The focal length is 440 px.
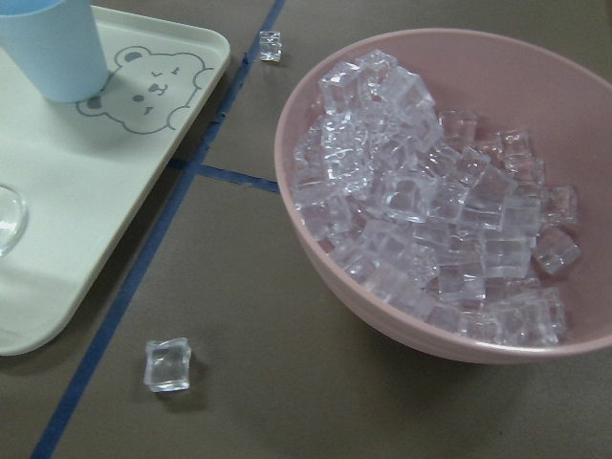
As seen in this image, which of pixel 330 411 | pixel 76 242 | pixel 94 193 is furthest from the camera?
pixel 94 193

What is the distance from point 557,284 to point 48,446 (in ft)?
0.93

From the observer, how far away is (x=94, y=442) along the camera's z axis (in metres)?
0.23

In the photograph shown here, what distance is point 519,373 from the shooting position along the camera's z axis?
0.26 m

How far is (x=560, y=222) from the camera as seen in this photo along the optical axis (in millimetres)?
253

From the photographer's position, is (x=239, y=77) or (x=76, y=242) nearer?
(x=76, y=242)

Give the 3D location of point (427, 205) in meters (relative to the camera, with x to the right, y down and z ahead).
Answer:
(0.066, -0.015, 0.243)

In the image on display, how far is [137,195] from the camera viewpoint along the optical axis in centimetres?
30.3

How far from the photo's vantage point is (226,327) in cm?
26.8

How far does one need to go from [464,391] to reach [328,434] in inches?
3.17

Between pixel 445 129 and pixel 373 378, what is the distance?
15.7 cm

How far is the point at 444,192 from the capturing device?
25.1cm

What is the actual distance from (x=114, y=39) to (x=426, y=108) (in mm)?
302

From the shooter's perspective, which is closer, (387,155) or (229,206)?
(387,155)

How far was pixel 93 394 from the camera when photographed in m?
0.24

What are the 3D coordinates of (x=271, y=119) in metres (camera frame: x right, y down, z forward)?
(-0.029, -0.092, 0.362)

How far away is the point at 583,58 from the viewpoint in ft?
1.36

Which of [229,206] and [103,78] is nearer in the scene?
[229,206]

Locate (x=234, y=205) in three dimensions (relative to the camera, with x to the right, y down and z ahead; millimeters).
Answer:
(-51, -19, 316)

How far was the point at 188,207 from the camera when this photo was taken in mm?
313

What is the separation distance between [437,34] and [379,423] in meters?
0.23

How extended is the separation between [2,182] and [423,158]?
0.29 m

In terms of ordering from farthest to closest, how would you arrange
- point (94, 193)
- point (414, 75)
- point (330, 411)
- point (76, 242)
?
point (94, 193), point (76, 242), point (414, 75), point (330, 411)
